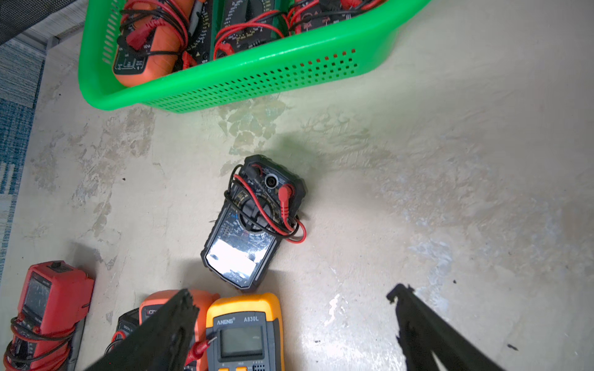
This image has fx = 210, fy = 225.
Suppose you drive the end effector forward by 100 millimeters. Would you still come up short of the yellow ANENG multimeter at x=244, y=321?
no
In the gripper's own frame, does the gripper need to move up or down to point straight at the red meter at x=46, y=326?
down
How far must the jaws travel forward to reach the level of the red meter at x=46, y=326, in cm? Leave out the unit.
10.3
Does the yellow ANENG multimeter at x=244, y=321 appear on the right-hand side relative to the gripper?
no
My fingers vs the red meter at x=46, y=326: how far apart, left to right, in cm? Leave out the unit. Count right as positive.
-33.1
